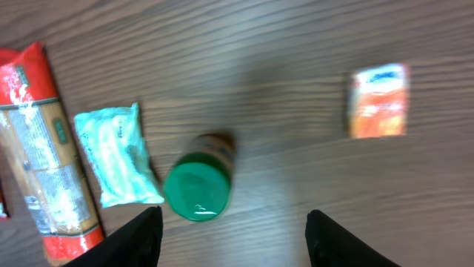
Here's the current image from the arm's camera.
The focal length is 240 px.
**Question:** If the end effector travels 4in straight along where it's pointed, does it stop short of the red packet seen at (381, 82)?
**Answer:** Yes.

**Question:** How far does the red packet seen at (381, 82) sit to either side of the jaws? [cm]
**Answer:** 14.7cm to the right.

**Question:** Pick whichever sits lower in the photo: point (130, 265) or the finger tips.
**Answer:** Point (130, 265).

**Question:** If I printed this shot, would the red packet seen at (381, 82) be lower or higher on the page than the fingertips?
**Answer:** Higher.

